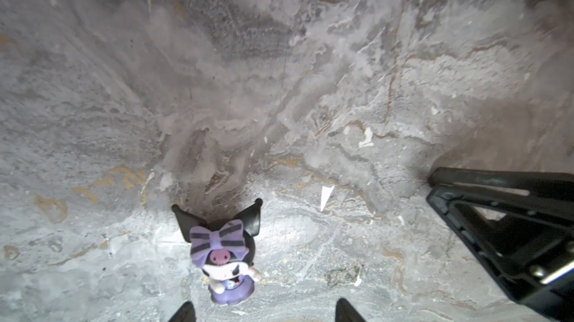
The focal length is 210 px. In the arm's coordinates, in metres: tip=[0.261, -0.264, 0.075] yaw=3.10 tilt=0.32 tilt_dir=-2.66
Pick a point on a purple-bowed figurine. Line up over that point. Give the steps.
Purple-bowed figurine: pixel (224, 257)
Going straight down, the gripper lands at: (251, 265)
Gap right in the picture: about -0.015 m
Gap up in the picture: about 0.010 m
Picture right, in the arm's axes = (cos(yaw), sin(yaw)) = (cos(3.10), sin(3.10)) = (-0.999, 0.042)
Picture up, in the arm's axes = (-sin(yaw), cos(yaw)) = (-0.042, -0.999)
Move = gap right * picture right + gap up * picture up = -0.015 * (-0.999, 0.042) + 0.010 * (-0.042, -0.999) = (0.015, -0.011) m
Target = tip + move = (0.261, -0.264) + (0.015, -0.011) = (0.276, -0.275) m
Distance to move = sqrt(0.015^2 + (-0.011)^2) = 0.019 m
Already lined up (within 0.02 m)? 0.019 < 0.02, so yes
